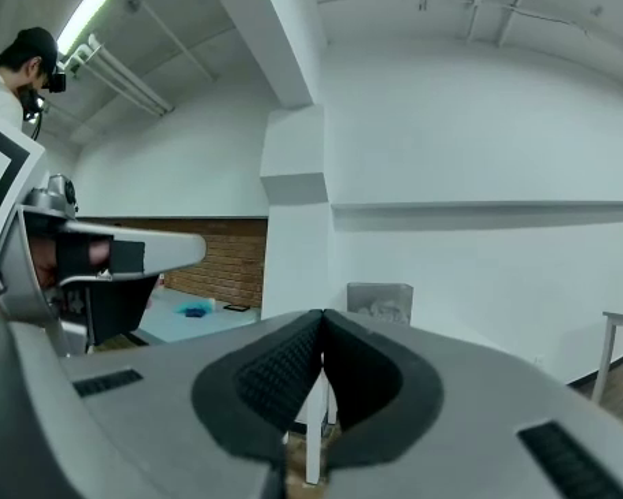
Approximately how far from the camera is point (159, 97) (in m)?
1.67

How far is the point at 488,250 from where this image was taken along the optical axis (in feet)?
3.47

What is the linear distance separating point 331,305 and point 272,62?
144.2 cm

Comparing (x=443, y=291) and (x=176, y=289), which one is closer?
(x=443, y=291)

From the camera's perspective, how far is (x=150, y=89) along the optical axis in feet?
5.10

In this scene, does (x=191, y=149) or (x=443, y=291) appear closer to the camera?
(x=443, y=291)

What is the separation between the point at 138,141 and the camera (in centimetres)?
199.4

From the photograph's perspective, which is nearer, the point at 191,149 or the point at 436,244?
the point at 436,244

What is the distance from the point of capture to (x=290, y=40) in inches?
26.52

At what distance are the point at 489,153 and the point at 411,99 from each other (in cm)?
65.0

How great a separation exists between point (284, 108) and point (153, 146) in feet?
5.88

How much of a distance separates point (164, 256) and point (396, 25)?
220.3 cm

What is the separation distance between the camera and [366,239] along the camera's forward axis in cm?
128.6

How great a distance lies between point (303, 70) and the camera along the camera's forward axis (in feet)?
2.90

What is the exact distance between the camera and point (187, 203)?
1.57 metres

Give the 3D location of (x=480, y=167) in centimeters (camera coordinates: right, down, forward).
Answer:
(102.4, -46.0, 95.4)

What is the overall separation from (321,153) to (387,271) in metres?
0.81

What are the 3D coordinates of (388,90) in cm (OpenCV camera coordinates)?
(55.5, -112.5, 114.9)

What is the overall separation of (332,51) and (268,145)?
1198 millimetres

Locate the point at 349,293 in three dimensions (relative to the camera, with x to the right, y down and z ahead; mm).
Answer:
(208, 248, 1154)

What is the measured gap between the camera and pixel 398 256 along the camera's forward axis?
1224 mm
